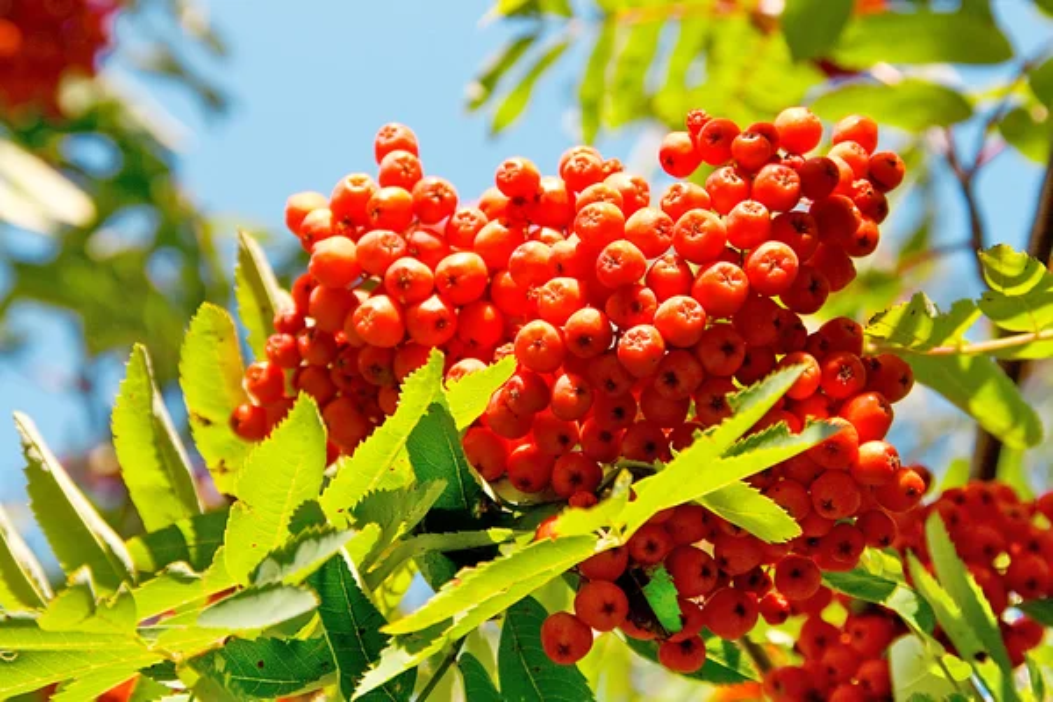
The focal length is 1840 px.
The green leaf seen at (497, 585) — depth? about 0.308 m
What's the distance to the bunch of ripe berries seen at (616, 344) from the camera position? about 0.354 m
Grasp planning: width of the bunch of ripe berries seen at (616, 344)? about 0.116 m
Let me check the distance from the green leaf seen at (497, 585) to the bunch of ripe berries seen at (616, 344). about 0.065 m
